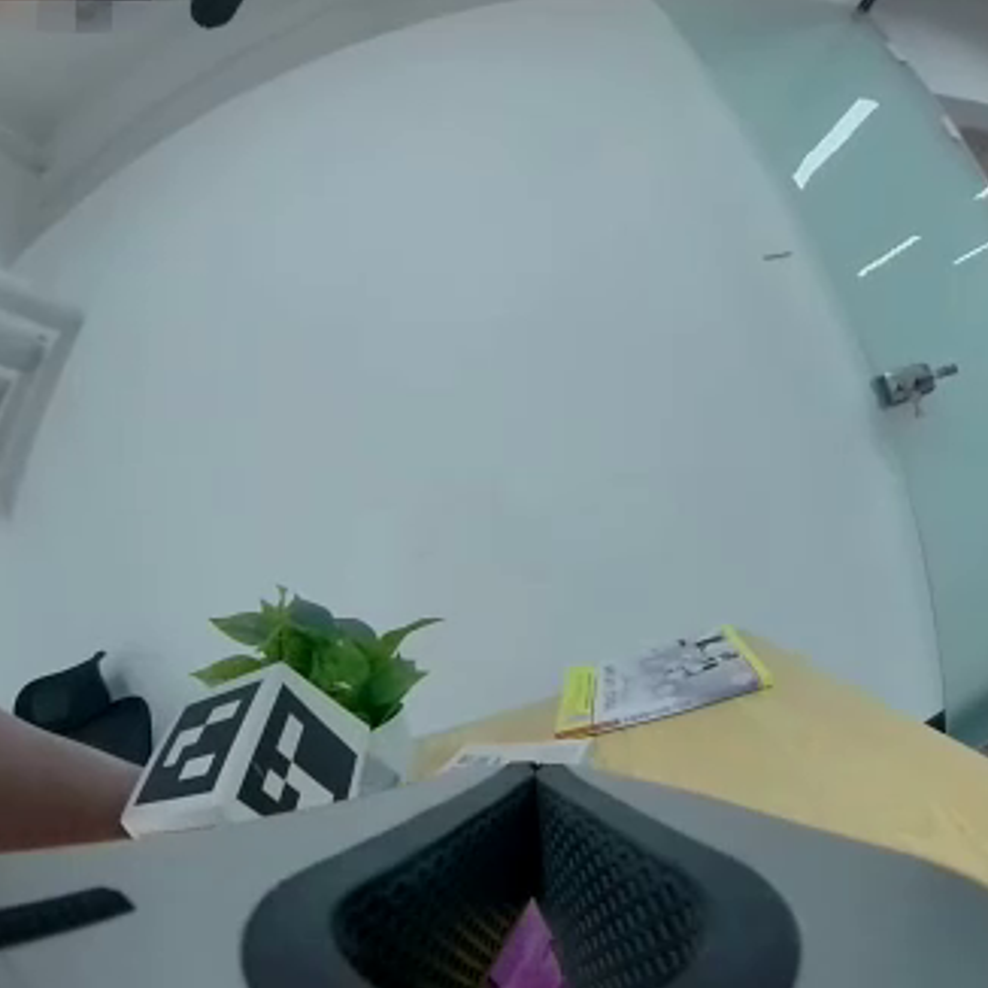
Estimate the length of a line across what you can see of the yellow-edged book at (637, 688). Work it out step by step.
Real size ~ 26.5 cm
Edge pixels: (558, 710), (755, 658)
Size in the image = sqrt((755 - 558)**2 + (710 - 658)**2) = 204 px
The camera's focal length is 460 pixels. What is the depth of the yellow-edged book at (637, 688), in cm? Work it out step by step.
Depth = focal length * real size / size in the image = 460 * 26.5 / 204 = 59.8 cm
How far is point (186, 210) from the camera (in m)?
0.899
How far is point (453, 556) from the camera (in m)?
0.985
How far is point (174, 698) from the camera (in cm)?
98.2
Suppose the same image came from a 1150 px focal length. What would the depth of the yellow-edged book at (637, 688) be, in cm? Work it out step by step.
Depth = focal length * real size / size in the image = 1150 * 26.5 / 204 = 149.4 cm
